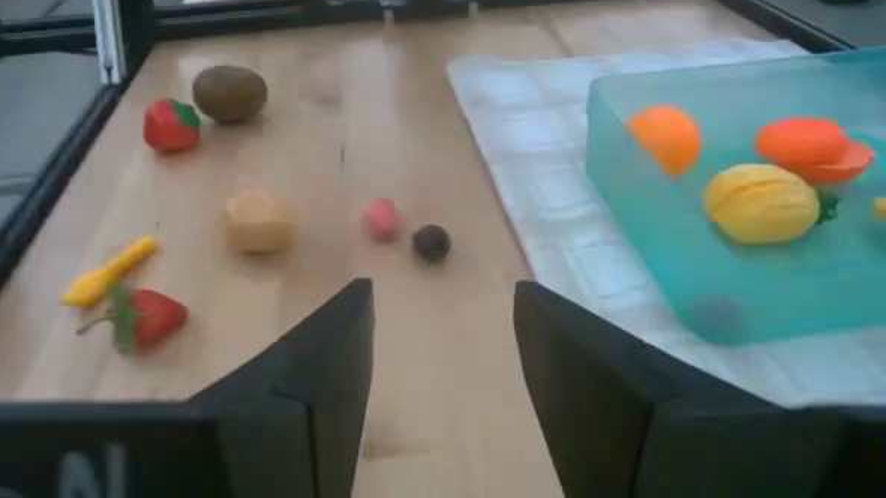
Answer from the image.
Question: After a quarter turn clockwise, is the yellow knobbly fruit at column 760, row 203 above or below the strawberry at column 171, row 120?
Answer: below

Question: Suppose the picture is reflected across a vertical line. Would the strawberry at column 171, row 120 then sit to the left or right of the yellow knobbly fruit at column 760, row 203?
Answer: right

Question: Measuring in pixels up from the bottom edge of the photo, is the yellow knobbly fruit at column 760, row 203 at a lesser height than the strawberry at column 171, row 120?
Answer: yes

